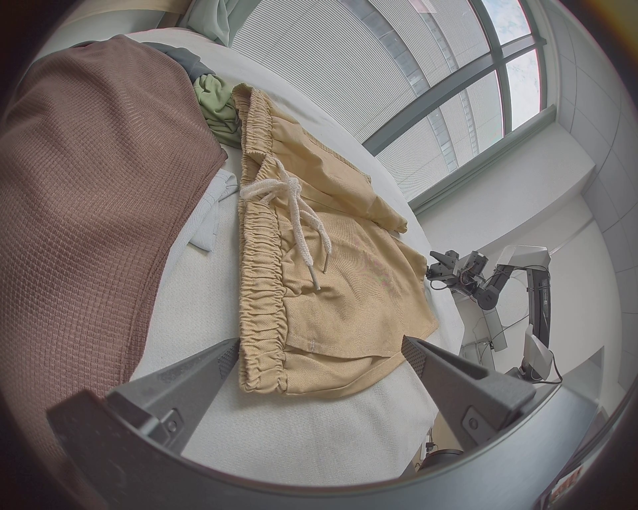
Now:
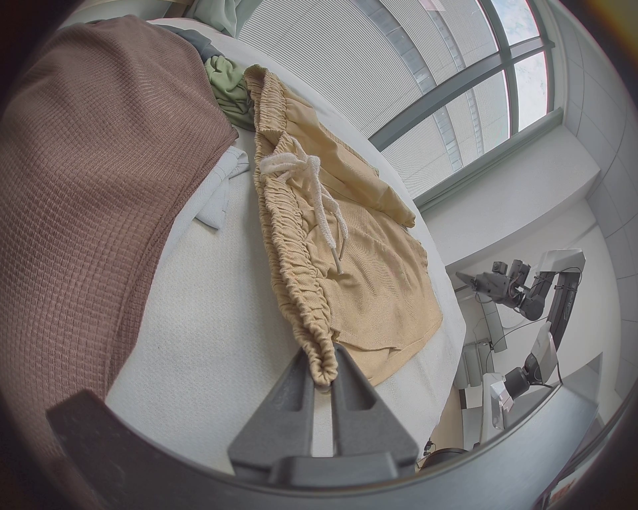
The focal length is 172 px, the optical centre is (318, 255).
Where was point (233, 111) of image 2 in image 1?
[223, 131]
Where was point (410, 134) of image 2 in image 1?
[404, 137]
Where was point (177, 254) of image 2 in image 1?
[175, 276]
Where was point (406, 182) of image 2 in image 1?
[402, 184]
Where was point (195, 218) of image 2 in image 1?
[189, 243]
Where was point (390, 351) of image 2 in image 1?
[374, 359]
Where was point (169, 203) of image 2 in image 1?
[164, 235]
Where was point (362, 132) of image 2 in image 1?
[357, 137]
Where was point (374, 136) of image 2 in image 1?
[370, 140]
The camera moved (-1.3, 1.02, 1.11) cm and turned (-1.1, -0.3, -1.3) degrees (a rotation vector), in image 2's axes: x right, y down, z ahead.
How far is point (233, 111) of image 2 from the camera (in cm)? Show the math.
Same point in image 1: (223, 131)
Lens distortion: too large to triangulate
Estimated depth: about 14.6 cm
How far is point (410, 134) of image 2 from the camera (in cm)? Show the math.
Same point in image 1: (404, 137)
Lens distortion: too large to triangulate
Estimated depth: about 116.7 cm
